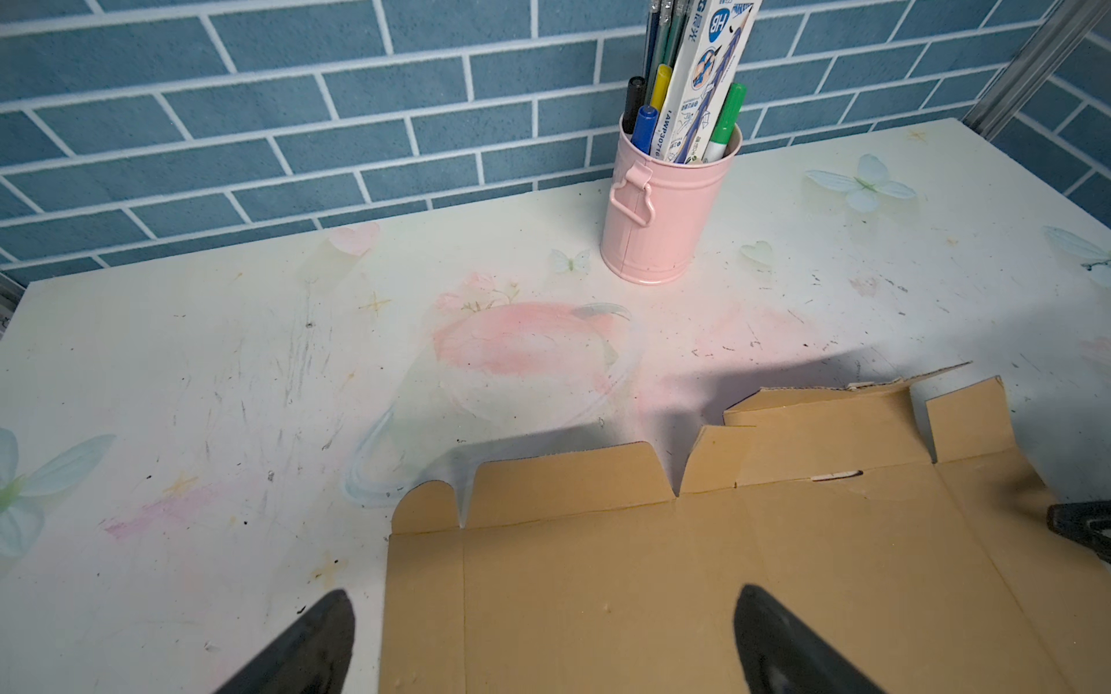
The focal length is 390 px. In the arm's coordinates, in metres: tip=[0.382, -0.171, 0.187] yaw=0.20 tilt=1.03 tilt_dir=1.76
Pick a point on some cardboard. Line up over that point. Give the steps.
Cardboard: at (580, 591)
Where the gripper would land: (531, 629)
Offset right in the image: about 0.032 m
Offset up in the image: about 0.019 m
Image right, in the arm's axes = (cos(yaw), sin(yaw)) = (cos(0.20), sin(0.20)) = (0.980, 0.199)
Image up, in the arm's axes = (-sin(yaw), cos(yaw)) = (-0.199, 0.980)
Move = offset right * image right + offset up * image up = 0.032 * (0.980, 0.199) + 0.019 * (-0.199, 0.980) = (0.028, 0.025) m
New position = tip + move = (0.382, -0.171) + (0.028, 0.025) = (0.410, -0.146) m
Distance to move = sqrt(0.028^2 + 0.025^2) = 0.038 m
Lined up before the move (within 0.02 m)? 0.038 >= 0.02, so no
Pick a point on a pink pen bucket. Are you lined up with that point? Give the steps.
Pink pen bucket: at (661, 196)
Where the gripper would land: (531, 629)
Offset right in the image: about 0.103 m
Offset up in the image: about 0.274 m
Image right, in the arm's axes = (cos(yaw), sin(yaw)) = (cos(0.20), sin(0.20)) = (0.980, 0.199)
Image up, in the arm's axes = (-sin(yaw), cos(yaw)) = (-0.199, 0.980)
Move = offset right * image right + offset up * image up = 0.103 * (0.980, 0.199) + 0.274 * (-0.199, 0.980) = (0.046, 0.289) m
New position = tip + move = (0.382, -0.171) + (0.046, 0.289) = (0.428, 0.118) m
Distance to move = sqrt(0.046^2 + 0.289^2) = 0.293 m
Lined up (within 0.02 m)? 0.293 >= 0.02, so no
